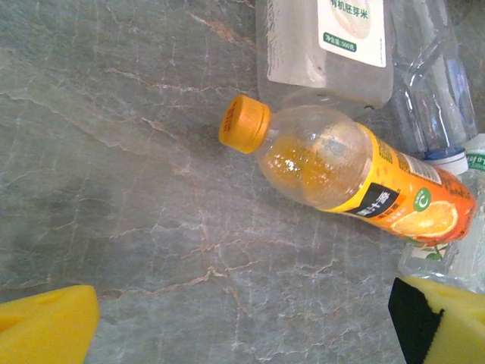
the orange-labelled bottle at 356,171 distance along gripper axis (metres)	0.09
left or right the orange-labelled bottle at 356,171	right
